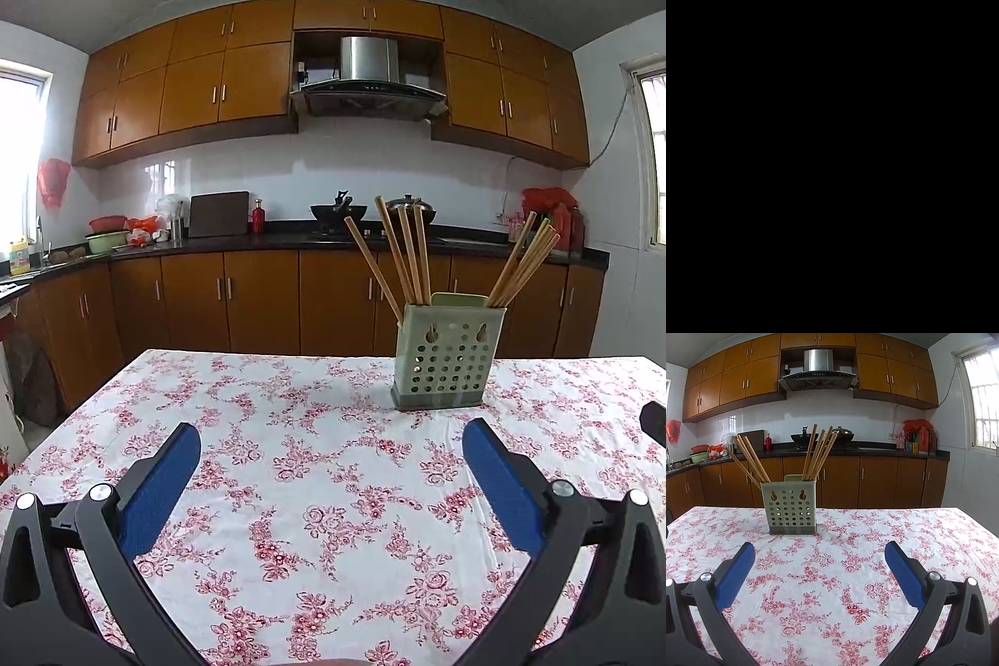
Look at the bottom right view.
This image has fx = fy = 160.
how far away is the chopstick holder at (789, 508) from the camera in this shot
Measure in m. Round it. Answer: The chopstick holder at (789, 508) sits about 0.36 m away.
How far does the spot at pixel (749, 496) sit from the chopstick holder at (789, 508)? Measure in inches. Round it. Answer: I'd say 56 in.
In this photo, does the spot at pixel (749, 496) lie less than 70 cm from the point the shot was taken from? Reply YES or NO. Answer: NO.
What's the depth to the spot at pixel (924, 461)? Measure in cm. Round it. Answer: Estimated at 149 cm.
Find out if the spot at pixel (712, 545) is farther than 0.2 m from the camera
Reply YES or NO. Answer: YES.
